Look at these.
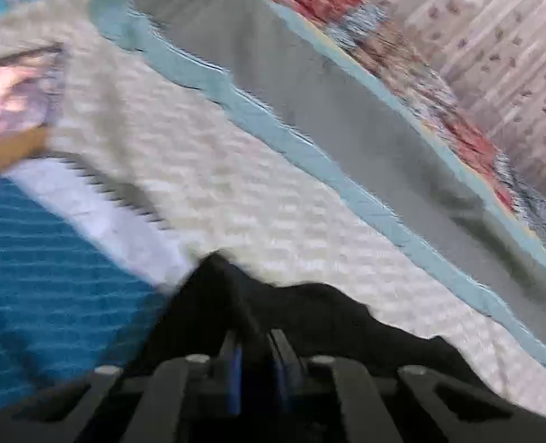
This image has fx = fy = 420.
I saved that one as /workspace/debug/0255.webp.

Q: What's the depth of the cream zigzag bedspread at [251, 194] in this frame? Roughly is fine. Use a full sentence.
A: The z-distance from the camera to the cream zigzag bedspread at [251, 194] is 16 inches.
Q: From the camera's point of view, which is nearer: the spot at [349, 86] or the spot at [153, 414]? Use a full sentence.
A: Weighing the spot at [349, 86] against the spot at [153, 414] for camera distance, the nearer is the spot at [153, 414].
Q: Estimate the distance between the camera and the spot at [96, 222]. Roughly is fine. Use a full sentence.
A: The camera is separated from the spot at [96, 222] by 10 inches.
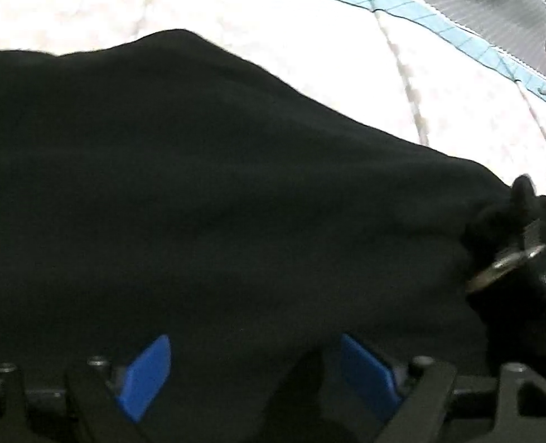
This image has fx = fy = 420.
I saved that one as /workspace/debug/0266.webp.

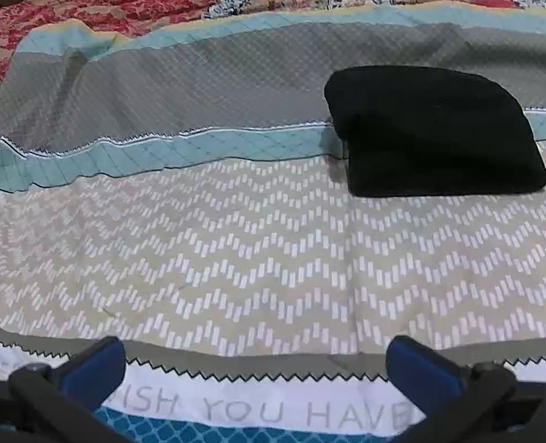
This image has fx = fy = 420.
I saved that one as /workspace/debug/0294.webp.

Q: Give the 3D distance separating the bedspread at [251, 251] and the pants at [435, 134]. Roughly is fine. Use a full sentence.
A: Taking depth into account, the bedspread at [251, 251] and the pants at [435, 134] are 8 inches apart.
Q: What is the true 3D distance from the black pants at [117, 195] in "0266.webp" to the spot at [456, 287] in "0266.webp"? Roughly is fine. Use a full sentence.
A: The 3D distance between the black pants at [117, 195] in "0266.webp" and the spot at [456, 287] in "0266.webp" comes to 7 inches.
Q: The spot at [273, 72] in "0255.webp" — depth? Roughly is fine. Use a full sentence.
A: The distance from the camera to the spot at [273, 72] in "0255.webp" is 24 inches.
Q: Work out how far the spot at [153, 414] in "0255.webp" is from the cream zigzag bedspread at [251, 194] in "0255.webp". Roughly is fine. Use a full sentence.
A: The actual distance between the spot at [153, 414] in "0255.webp" and the cream zigzag bedspread at [251, 194] in "0255.webp" is close to 13 inches.
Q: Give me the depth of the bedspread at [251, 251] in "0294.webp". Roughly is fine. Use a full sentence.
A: The depth of the bedspread at [251, 251] in "0294.webp" is 14 inches.
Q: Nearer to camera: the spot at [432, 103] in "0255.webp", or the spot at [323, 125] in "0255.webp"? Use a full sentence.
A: Of the two, the spot at [432, 103] in "0255.webp" and the spot at [323, 125] in "0255.webp", the one nearest the camera is the spot at [323, 125] in "0255.webp".
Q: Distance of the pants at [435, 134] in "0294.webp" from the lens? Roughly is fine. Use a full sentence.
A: The distance between the lens and the pants at [435, 134] in "0294.webp" is 14 inches.
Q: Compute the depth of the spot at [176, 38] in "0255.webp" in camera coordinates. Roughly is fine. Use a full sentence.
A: The range from the camera to the spot at [176, 38] in "0255.webp" is 21 inches.
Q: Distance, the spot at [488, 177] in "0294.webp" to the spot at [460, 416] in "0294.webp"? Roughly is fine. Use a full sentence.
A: The 3D distance between the spot at [488, 177] in "0294.webp" and the spot at [460, 416] in "0294.webp" comes to 13 inches.
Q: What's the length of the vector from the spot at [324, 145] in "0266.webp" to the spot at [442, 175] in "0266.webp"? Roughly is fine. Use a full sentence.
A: The spot at [324, 145] in "0266.webp" and the spot at [442, 175] in "0266.webp" sit about 3 inches from each other.
